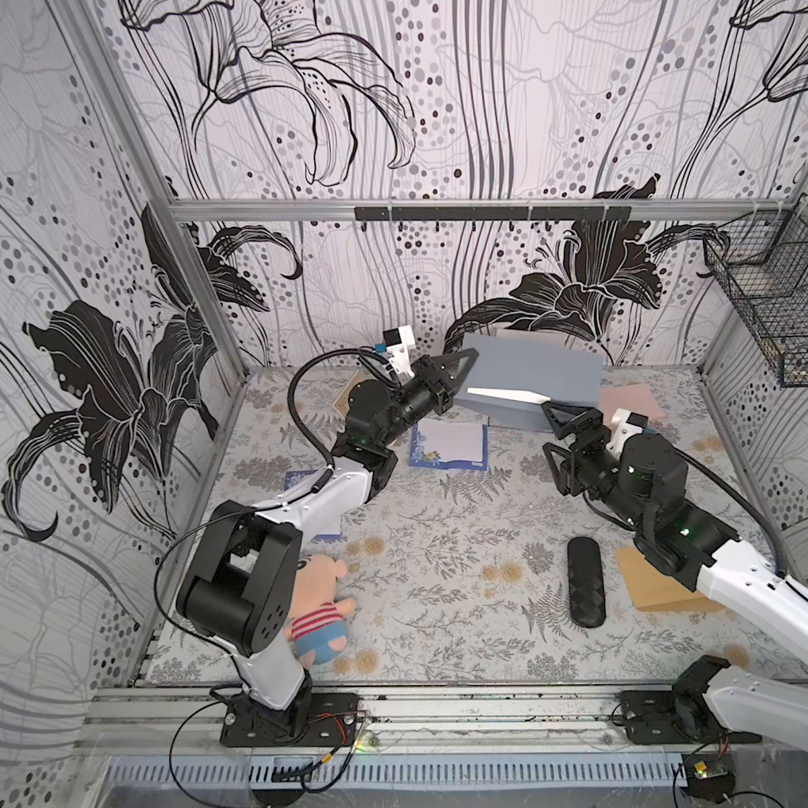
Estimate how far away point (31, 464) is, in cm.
65.9
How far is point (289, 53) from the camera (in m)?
0.758
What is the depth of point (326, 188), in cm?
92.0
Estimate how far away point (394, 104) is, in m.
0.815
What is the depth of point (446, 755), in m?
0.726
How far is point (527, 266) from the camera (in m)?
1.065
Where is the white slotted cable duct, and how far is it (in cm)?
(116, 767), 72.1 cm
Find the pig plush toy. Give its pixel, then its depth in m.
(316, 630), 0.781 m
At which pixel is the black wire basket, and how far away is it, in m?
(805, 291), 0.912 m
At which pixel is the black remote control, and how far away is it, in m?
(584, 552), 0.907 m
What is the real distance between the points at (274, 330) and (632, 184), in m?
0.839
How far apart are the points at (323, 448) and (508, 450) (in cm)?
51.6
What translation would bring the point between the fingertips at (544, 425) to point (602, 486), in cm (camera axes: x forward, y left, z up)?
-11.4, -5.2, -7.5
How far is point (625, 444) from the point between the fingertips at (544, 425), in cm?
18.6
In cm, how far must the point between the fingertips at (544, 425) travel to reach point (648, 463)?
21.6
